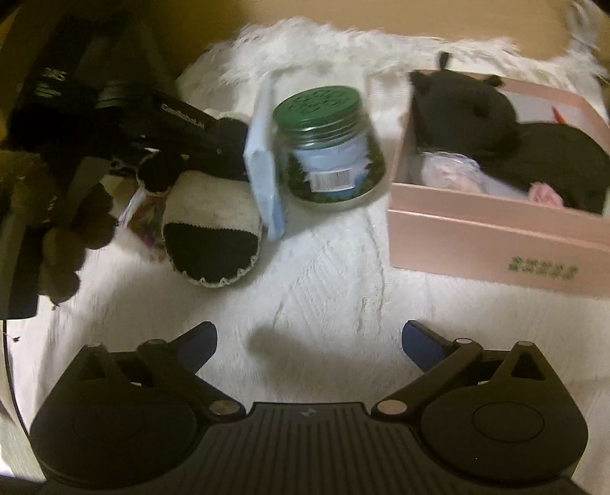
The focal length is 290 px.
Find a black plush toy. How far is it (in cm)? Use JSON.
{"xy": [465, 110], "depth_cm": 16.6}
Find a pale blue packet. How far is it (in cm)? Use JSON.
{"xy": [263, 179], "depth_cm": 17.4}
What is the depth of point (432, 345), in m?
0.099
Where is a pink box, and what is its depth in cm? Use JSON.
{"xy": [496, 236], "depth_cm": 12.5}
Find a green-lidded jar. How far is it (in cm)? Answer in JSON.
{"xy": [328, 152], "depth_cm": 17.7}
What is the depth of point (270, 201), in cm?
18.8
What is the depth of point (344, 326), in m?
0.162
